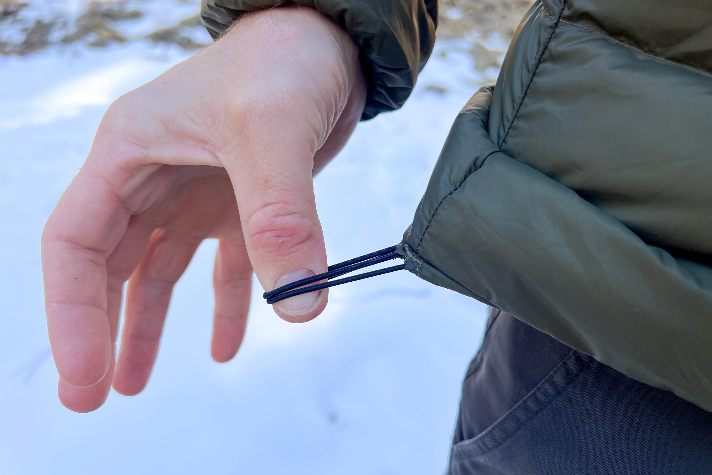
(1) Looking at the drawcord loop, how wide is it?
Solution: 0.6 cm.
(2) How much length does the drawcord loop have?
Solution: 4.2 cm.
